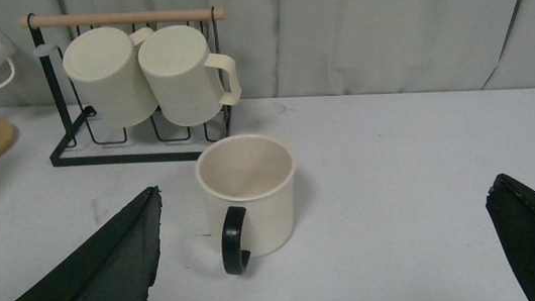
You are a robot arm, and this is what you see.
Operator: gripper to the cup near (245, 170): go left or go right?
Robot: left
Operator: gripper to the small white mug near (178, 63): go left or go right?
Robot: left
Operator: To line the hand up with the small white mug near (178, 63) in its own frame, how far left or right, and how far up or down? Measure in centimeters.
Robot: left 11.1, down 10.8
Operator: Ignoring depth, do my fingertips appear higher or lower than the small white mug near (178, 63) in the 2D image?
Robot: lower
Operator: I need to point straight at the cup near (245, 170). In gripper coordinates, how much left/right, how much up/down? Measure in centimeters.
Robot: left 4.2, down 21.8
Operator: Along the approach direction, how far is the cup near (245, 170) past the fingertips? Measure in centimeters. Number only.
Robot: 26.6
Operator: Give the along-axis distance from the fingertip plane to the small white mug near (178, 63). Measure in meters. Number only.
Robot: 0.304
